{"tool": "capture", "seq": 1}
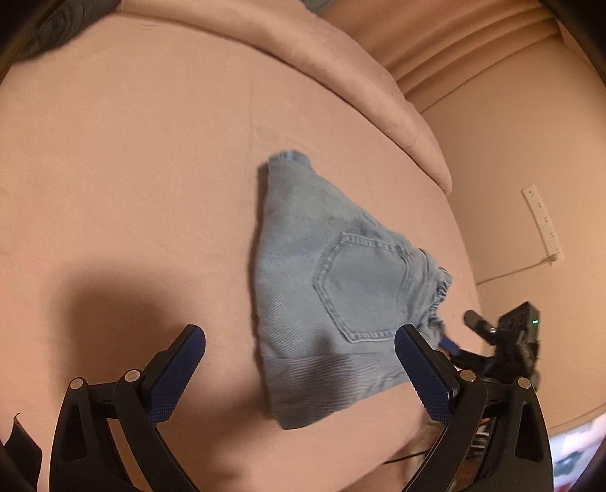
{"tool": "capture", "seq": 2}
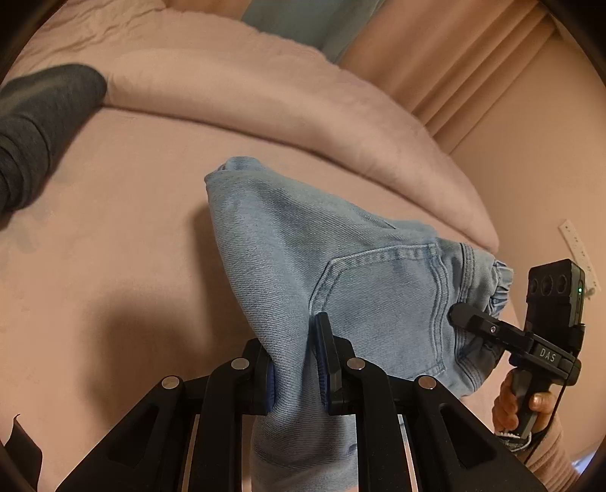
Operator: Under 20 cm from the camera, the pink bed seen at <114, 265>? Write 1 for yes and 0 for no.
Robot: 1
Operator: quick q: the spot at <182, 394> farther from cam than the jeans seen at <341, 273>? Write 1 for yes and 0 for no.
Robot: 0
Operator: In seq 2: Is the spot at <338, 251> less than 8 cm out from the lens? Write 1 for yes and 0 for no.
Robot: 0
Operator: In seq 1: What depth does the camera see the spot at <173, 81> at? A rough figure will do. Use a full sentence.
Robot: Looking through the camera, the spot at <173, 81> is about 17 cm away.
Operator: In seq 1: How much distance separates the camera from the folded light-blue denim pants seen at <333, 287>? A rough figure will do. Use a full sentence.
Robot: Seen from the camera, the folded light-blue denim pants seen at <333, 287> lies at a depth of 17 cm.
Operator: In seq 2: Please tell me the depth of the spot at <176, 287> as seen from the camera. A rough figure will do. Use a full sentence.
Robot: From the lens, the spot at <176, 287> is about 15 cm away.
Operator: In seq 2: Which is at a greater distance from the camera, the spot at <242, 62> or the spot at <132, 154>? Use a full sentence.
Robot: Of the spot at <242, 62> and the spot at <132, 154>, the camera is farther from the spot at <242, 62>.
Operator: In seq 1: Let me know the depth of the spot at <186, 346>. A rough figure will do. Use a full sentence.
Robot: The camera sees the spot at <186, 346> at a depth of 9 cm.
